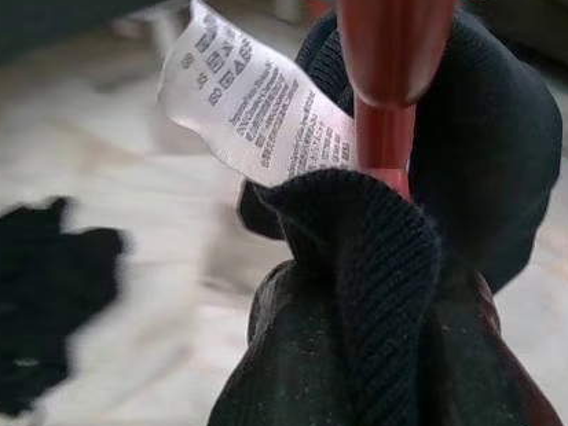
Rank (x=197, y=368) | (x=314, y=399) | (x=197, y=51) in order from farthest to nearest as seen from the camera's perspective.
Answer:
1. (x=197, y=368)
2. (x=197, y=51)
3. (x=314, y=399)

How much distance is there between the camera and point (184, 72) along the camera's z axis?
9.7cm

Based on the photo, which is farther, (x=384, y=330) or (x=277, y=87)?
(x=277, y=87)

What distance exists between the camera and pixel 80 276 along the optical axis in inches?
38.36

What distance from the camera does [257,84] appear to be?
0.099 meters

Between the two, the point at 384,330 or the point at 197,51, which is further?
the point at 197,51

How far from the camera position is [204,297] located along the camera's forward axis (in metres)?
0.955

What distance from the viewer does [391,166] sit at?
3.24 inches

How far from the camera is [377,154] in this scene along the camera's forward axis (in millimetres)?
80

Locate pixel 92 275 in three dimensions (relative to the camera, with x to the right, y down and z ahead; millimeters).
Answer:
(-326, 109, 978)

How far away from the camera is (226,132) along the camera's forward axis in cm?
9.8

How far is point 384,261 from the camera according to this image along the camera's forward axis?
62mm

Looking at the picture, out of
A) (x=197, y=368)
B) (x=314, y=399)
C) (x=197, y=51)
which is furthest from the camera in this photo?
(x=197, y=368)

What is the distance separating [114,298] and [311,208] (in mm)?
950

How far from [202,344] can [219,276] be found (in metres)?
0.131

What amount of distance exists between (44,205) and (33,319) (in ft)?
0.900

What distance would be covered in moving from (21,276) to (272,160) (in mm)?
996

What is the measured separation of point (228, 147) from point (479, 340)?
0.055 metres

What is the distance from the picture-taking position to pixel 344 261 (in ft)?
0.214

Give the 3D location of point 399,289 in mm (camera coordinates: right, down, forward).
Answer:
(13, 8, 60)

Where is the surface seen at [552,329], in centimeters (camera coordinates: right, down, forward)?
(43.6, 18.9, 86.8)

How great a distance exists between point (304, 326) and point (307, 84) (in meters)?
0.050

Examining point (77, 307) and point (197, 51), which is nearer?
point (197, 51)
